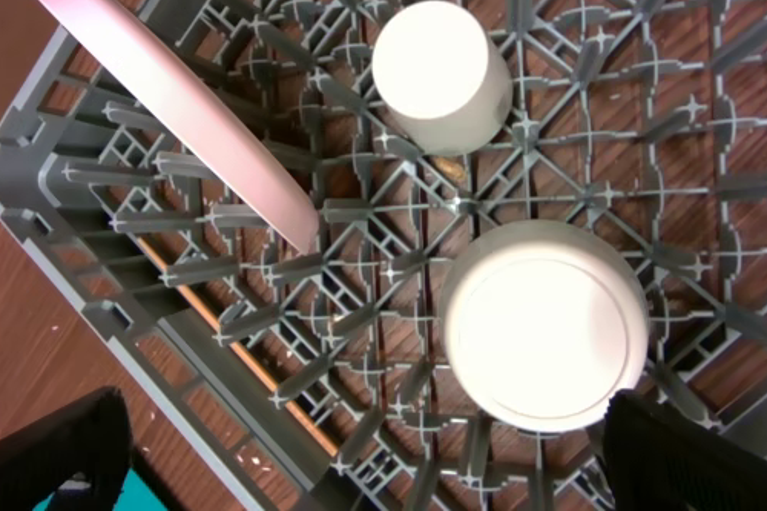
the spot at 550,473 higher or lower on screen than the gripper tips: lower
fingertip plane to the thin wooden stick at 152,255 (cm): 29.1
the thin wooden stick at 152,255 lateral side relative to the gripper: left
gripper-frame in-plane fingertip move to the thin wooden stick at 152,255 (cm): 17.7 left; 11.5 down
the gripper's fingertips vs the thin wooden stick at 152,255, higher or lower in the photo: lower
